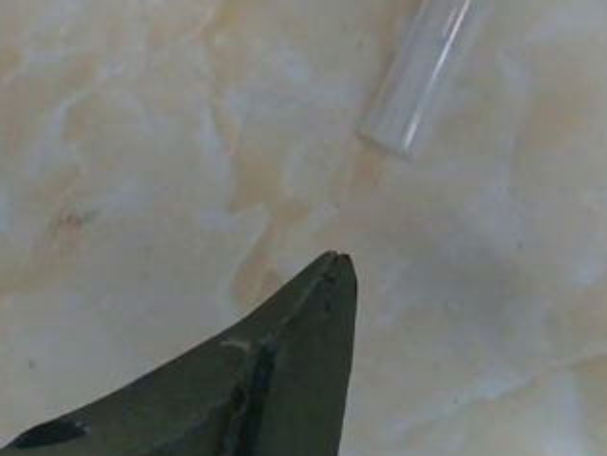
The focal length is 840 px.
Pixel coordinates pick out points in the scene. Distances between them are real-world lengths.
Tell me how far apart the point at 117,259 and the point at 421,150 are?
77 mm

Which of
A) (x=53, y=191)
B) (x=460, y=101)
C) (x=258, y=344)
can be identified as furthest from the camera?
(x=53, y=191)

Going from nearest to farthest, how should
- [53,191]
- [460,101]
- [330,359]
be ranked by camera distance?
[330,359] < [460,101] < [53,191]

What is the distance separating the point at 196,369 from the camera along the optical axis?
0.10 m

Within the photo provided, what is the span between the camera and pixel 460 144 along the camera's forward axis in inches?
7.69

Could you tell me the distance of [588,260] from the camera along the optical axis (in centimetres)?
19.1

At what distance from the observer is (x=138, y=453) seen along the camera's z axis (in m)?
0.07

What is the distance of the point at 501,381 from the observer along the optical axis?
19.8 cm

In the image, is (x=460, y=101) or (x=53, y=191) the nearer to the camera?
(x=460, y=101)

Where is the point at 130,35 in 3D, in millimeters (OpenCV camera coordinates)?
(-40, -46, 210)

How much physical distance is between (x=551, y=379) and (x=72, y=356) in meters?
0.12

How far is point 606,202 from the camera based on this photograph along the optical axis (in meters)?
0.19

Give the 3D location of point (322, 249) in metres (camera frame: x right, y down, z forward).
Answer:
(0.005, 0.005, 0.204)

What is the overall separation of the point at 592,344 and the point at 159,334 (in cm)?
10.3

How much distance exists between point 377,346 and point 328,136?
0.05 metres

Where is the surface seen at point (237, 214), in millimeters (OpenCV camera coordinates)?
(-14, -3, 208)

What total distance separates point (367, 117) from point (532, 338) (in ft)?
0.21

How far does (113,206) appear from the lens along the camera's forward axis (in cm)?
21.4

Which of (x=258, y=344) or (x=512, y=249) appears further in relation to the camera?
(x=512, y=249)

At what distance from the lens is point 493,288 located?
0.645 feet

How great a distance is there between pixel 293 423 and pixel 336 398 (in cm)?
2.9

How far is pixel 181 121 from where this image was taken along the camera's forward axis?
0.685ft

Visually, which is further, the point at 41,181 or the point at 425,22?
the point at 41,181
